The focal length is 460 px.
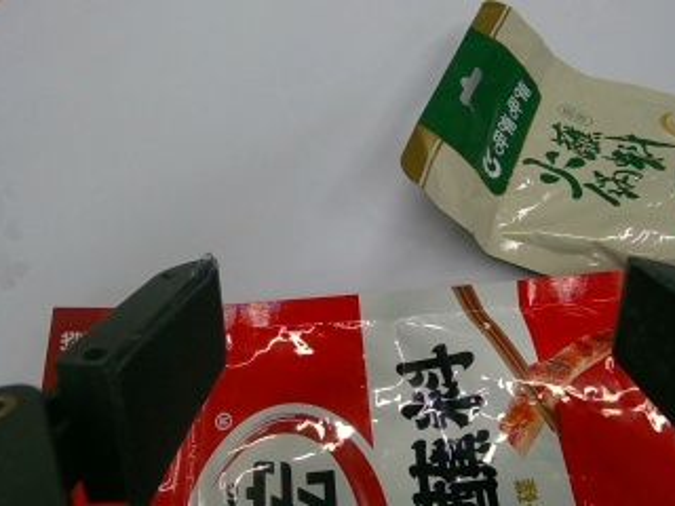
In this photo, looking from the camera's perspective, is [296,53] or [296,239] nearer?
[296,239]

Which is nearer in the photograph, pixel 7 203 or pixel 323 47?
pixel 7 203

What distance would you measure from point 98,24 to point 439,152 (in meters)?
0.222

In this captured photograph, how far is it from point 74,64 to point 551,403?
283 mm

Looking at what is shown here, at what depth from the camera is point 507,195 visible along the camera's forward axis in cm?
19.1

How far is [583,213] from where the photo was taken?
180 millimetres

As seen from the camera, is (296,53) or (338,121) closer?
(338,121)

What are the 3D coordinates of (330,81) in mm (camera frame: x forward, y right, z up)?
(239, -3, 90)

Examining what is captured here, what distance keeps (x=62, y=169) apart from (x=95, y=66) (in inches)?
2.76

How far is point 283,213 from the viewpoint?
0.202 meters

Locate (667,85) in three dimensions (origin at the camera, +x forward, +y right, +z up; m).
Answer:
(0.223, 0.170, 0.087)

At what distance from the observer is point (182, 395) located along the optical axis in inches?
3.18

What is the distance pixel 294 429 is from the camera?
0.151 m

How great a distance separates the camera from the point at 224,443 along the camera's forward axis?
15.0 cm

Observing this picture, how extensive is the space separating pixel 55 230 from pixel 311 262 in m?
0.113

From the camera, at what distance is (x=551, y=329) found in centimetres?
15.1

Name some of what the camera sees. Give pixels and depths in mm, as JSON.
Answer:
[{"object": "red packet", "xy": [418, 420], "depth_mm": 150}, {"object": "beige packet", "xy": [619, 180], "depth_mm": 187}]

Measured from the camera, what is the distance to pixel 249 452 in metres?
0.149
